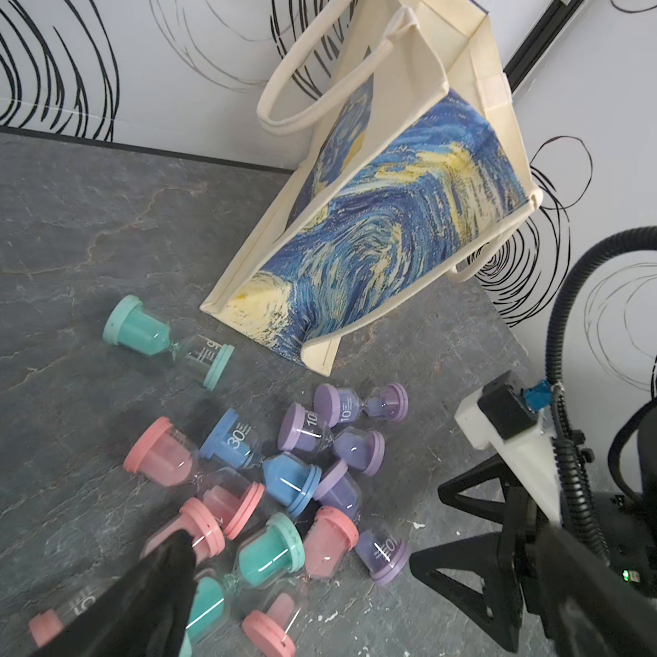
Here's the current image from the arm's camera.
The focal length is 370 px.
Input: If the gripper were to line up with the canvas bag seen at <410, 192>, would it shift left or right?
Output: Right.
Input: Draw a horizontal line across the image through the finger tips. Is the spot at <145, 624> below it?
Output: Yes.
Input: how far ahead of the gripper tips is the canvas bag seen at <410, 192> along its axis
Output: 27 cm.
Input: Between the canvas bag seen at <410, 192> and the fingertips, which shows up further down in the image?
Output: The fingertips.
